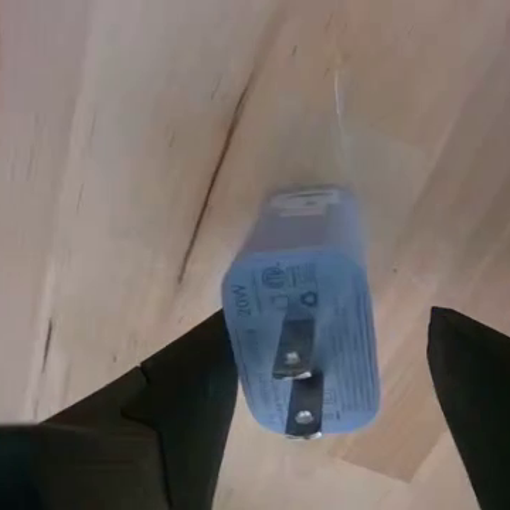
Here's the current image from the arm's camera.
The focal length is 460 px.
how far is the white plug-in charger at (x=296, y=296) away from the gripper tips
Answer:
0.030 meters.
